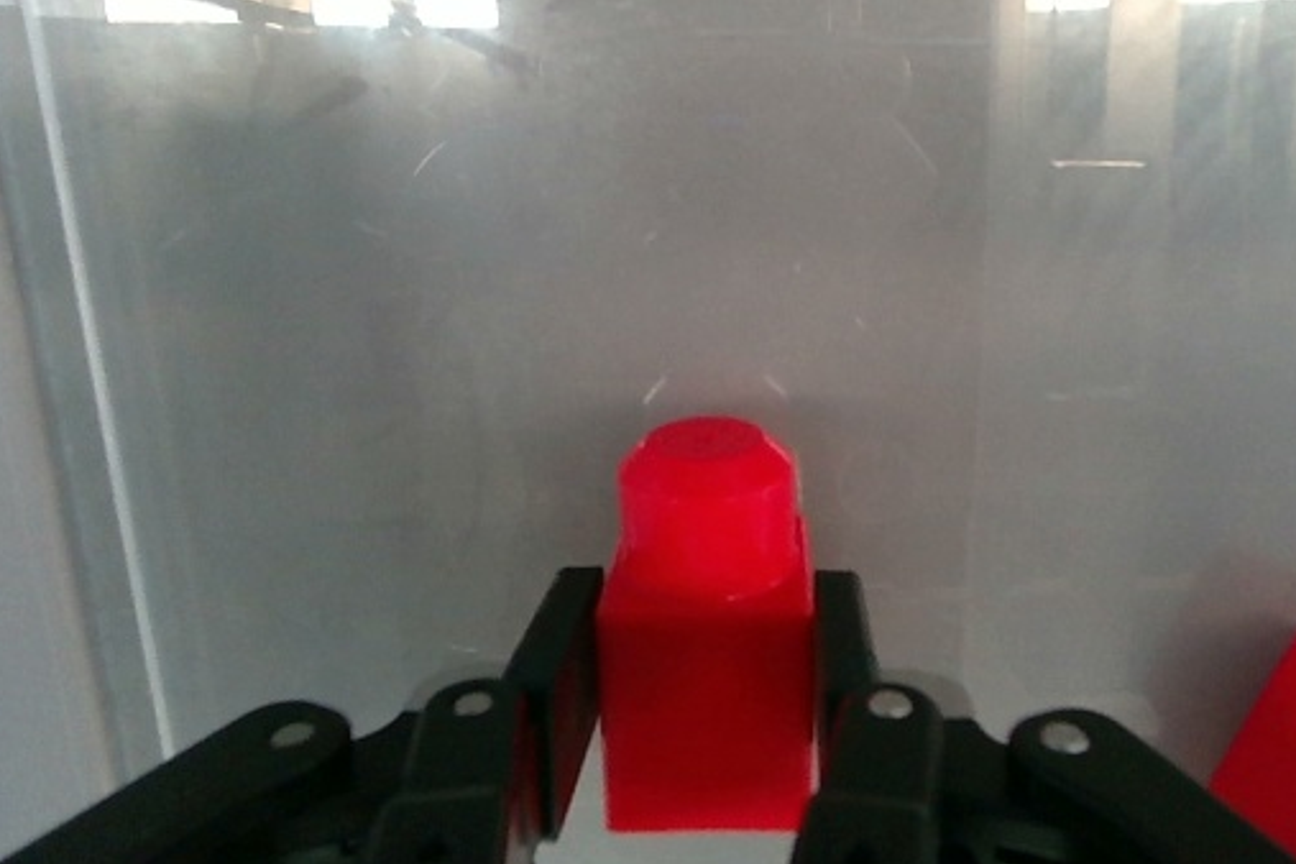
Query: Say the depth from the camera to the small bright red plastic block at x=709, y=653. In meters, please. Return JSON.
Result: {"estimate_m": 0.138}
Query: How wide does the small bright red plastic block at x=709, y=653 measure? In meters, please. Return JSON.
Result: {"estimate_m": 0.030}
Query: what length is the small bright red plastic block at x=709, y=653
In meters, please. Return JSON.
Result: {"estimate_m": 0.059}
